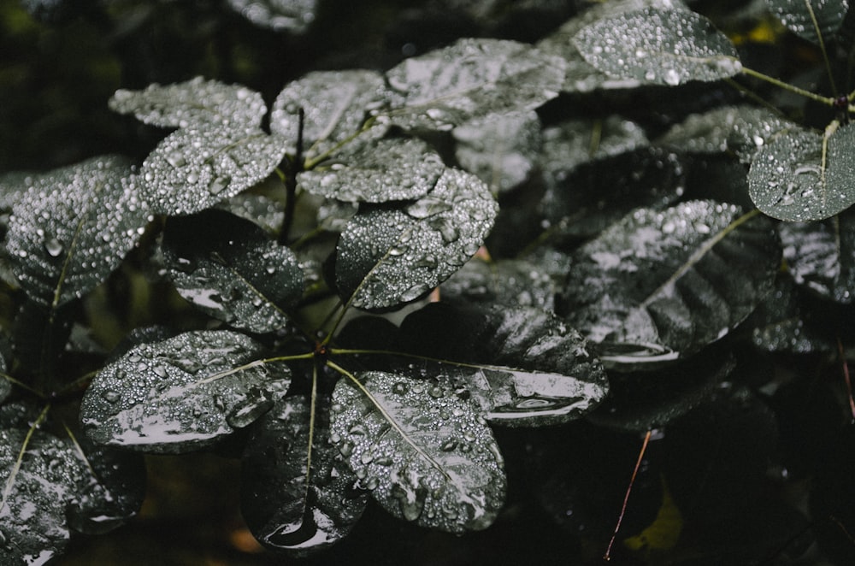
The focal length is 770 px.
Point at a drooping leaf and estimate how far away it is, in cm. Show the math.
Location: (670, 280)
Endpoints: (566, 319), (776, 238)
Size in pixels = √((776 − 566)² + (319 − 238)²) = 225 px
Actual size ≈ 5.8 cm
Depth = focal length × actual size ÷ size in pixels = 770 × 5.8 ÷ 225 = 19.8 cm
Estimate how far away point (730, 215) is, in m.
0.21
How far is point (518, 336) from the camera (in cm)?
18.1
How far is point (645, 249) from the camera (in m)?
0.20
